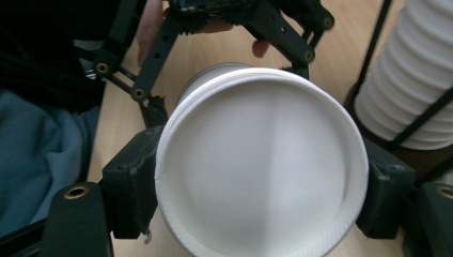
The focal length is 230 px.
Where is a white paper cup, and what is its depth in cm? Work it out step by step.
Location: (262, 168)
Edge pixels: (157, 160), (367, 163)
Size in pixels = sqrt((367 - 157)**2 + (163 - 160)**2) = 210 px
Physical size ~ 6.4 cm
Depth = focal length * physical size / size in pixels = 230 * 6.4 / 210 = 7.0 cm
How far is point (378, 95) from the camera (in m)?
0.19
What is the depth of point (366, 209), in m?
0.07
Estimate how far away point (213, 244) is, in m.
0.08
